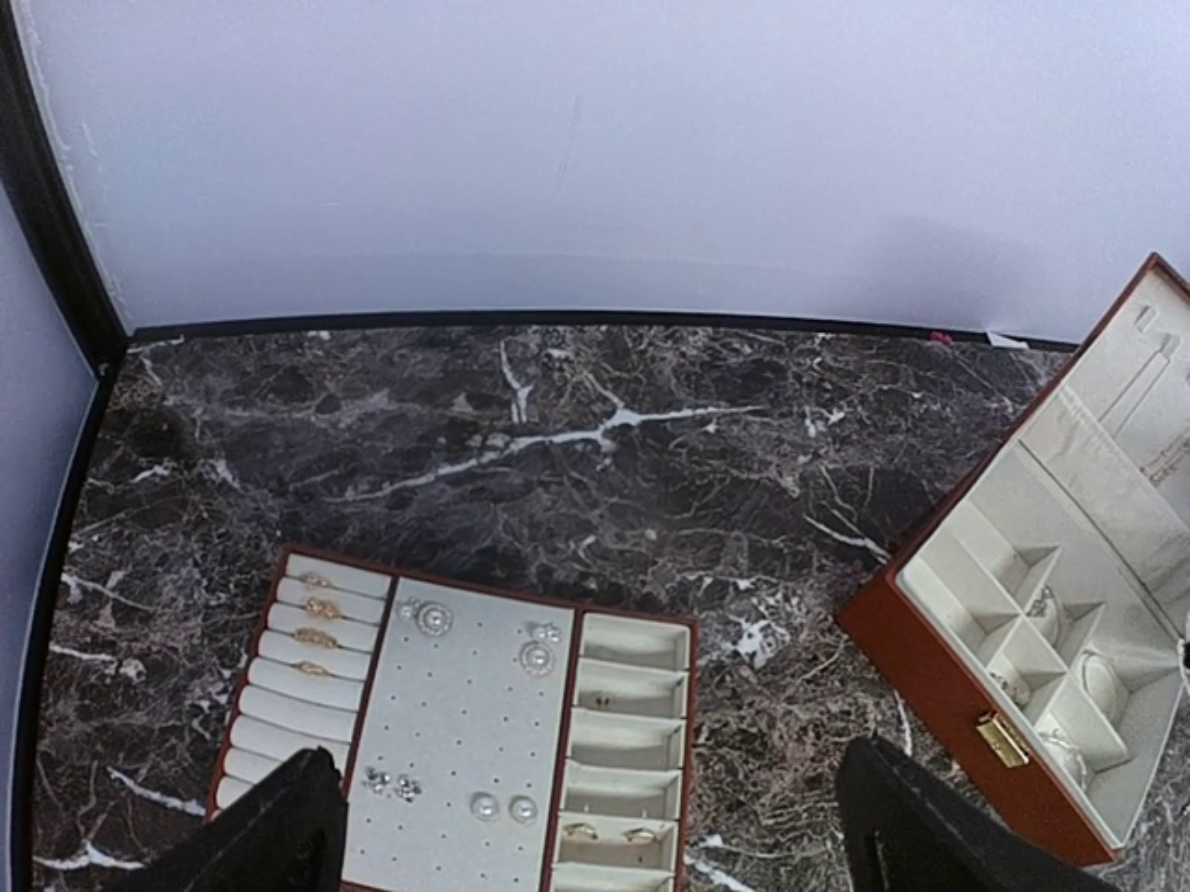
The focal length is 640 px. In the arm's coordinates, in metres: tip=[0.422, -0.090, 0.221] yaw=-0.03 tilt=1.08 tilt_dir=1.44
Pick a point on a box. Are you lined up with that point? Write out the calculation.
Box: at (506, 733)
Spot straight below the gripper: (516, 839)
Offset right in the picture ≈ -0.006 m
Offset up in the picture ≈ 0.048 m
Picture right, in the arm's axes = (cos(yaw), sin(yaw)) = (cos(-0.03), sin(-0.03)) = (1.000, -0.030)
Picture up, in the arm's axes = (-sin(yaw), cos(yaw)) = (0.030, 1.000)
Move = offset right × picture right + offset up × picture up = -0.006 × (1.000, -0.030) + 0.048 × (0.030, 1.000) = (-0.005, 0.048) m
Goal = tip + move = (0.422, -0.090) + (-0.005, 0.048) = (0.417, -0.042) m
Distance to move = √((-0.005)² + 0.048²) = 0.048 m
Lined up (within 0.02 m)? 0.048 ≥ 0.02, so no
